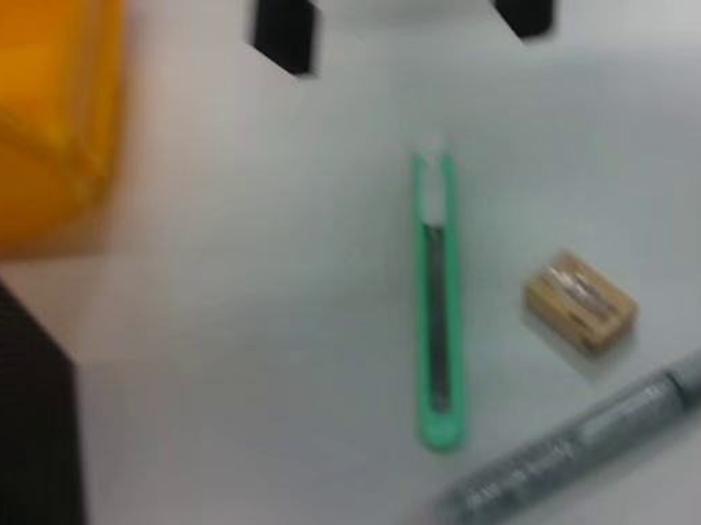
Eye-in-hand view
From where the camera stands, is the spot at (77, 45) or the spot at (661, 462) closer? The spot at (661, 462) is closer.
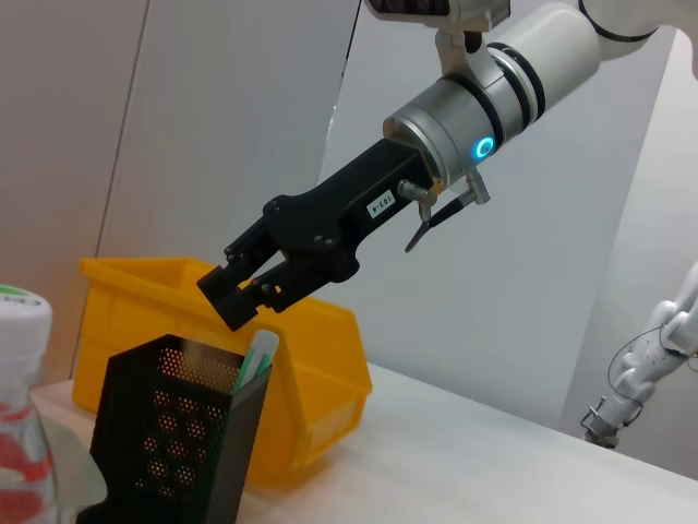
From where the camera stands, is the spot at (634, 430) or the spot at (91, 452) closer? The spot at (91, 452) is closer.
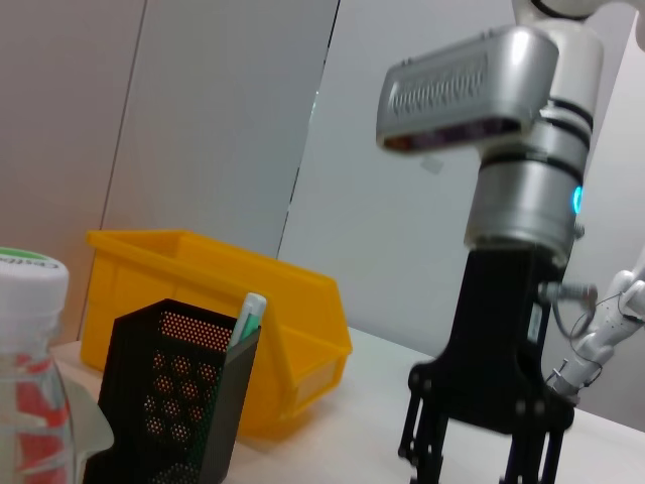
From where the camera stands, is the spot at (374, 253) or the spot at (592, 258) closer? The spot at (374, 253) is closer.
